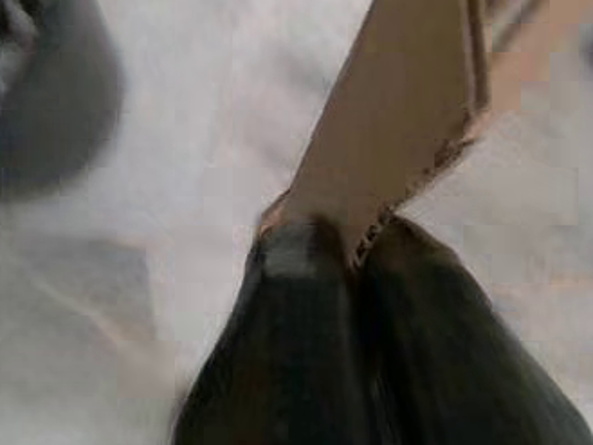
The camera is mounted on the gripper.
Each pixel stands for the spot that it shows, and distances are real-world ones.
measured distance the point at x=494, y=267 to the point at x=139, y=209 - 339 mm
shallower of the point at x=516, y=290 and the point at x=420, y=184 - the point at x=420, y=184
depth at the point at x=146, y=127 - 694 mm
the point at x=494, y=267 observed depth - 712 mm
